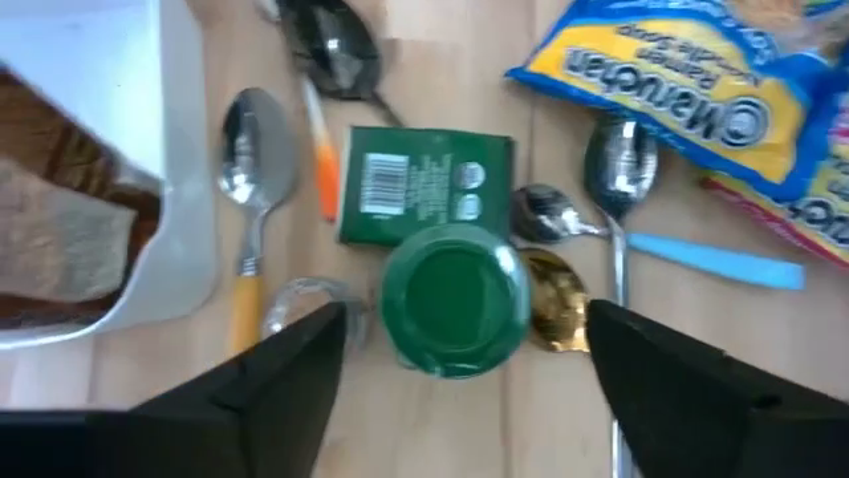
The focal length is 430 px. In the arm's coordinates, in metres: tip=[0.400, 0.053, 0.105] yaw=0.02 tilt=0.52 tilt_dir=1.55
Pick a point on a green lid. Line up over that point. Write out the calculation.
Green lid: at (455, 296)
Going straight down, the gripper lands at: (463, 318)
Gap right in the image ≈ -0.002 m
Gap up in the image ≈ 0.006 m
Image right, in the arm's axes = (cos(yaw), sin(yaw)) = (cos(0.02), sin(0.02)) = (1.000, 0.020)
Image up, in the arm's axes = (-sin(yaw), cos(yaw)) = (-0.020, 1.000)
Move = gap right × image right + gap up × image up = -0.002 × (1.000, 0.020) + 0.006 × (-0.020, 1.000) = (-0.002, 0.006) m
Goal = tip + move = (0.400, 0.053) + (-0.002, 0.006) = (0.398, 0.059) m
Length of the move = √((-0.002)² + 0.006²) = 0.006 m
Lined up before moving (within 0.02 m)? 0.006 < 0.02, so yes
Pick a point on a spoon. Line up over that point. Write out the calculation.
Spoon: at (260, 165)
Going straight down, the gripper lands at: (463, 318)
Gap right in the image ≈ -0.094 m
Gap up in the image ≈ 0.077 m
Image right, in the arm's axes = (cos(yaw), sin(yaw)) = (cos(0.02), sin(0.02)) = (1.000, 0.020)
Image up, in the arm's axes = (-sin(yaw), cos(yaw)) = (-0.020, 1.000)
Move = gap right × image right + gap up × image up = -0.094 × (1.000, 0.020) + 0.077 × (-0.020, 1.000) = (-0.096, 0.075) m
Goal = tip + move = (0.400, 0.053) + (-0.096, 0.075) = (0.304, 0.128) m
Length of the move = √((-0.096)² + 0.075²) = 0.122 m
Lined up before moving (within 0.02 m)? 0.122 ≥ 0.02, so no
